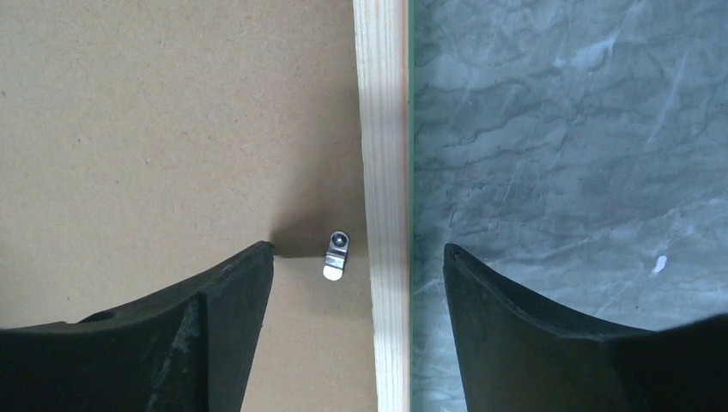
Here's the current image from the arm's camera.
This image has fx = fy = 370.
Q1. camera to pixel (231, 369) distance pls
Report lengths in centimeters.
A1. 10.6

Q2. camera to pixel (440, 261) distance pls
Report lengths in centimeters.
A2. 15.6

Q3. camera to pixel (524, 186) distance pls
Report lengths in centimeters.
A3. 13.5

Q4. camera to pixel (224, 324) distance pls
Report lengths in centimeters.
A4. 10.1

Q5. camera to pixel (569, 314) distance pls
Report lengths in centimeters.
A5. 7.9

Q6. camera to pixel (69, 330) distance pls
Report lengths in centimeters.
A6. 5.9

